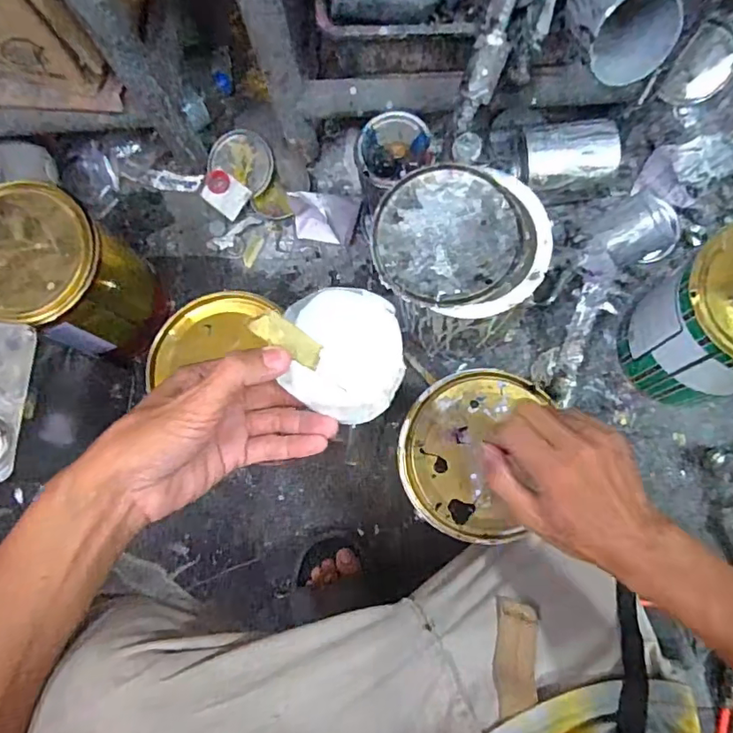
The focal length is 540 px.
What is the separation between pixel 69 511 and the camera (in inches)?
11.37

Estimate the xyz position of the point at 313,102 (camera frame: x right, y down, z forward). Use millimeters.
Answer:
(-65, -323, 679)

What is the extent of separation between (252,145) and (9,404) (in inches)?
18.96

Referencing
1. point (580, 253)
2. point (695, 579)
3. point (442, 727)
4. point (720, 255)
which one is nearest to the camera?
point (695, 579)

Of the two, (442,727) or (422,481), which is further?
(422,481)

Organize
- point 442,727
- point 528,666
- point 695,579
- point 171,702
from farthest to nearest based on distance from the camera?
point 528,666
point 442,727
point 695,579
point 171,702

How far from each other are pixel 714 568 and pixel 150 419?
0.369 m

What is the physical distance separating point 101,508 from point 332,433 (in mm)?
140

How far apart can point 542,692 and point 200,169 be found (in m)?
0.778

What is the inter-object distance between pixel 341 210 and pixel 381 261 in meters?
0.194

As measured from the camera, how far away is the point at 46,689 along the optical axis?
27.6 centimetres

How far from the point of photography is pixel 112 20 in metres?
0.564

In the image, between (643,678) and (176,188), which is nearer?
(643,678)

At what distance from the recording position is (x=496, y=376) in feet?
1.696

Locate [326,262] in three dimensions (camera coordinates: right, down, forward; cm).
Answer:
(-5.7, -15.0, 79.0)

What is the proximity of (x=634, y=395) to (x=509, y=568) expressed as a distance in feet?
1.110

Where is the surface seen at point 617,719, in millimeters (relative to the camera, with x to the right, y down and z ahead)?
(213, 299, 437)

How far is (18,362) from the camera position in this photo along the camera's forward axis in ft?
1.762

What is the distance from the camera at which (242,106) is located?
839 mm

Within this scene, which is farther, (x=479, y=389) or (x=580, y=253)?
(x=580, y=253)

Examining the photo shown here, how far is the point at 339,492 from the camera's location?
2.314ft

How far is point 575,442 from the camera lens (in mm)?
373

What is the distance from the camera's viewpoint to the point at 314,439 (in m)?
0.350
